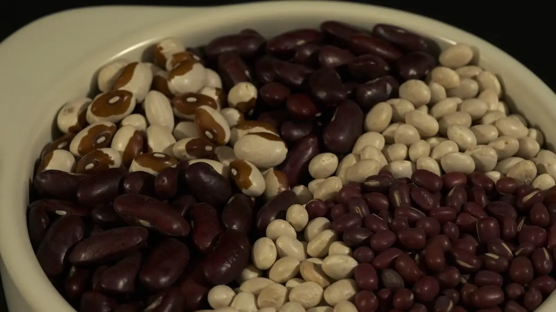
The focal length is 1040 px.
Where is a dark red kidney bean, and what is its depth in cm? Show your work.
Position in the image: (109, 246)
Edge pixels: (69, 258), (148, 232)
Size in the image = √((148 − 69)² + (258 − 232)²) = 83 px
True size ≈ 1.7 cm
Depth = focal length × true size ÷ size in the image = 1040 × 1.7 ÷ 83 = 21.3 cm
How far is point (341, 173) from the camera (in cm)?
24.3
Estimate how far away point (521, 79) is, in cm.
26.0
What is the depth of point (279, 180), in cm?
24.0
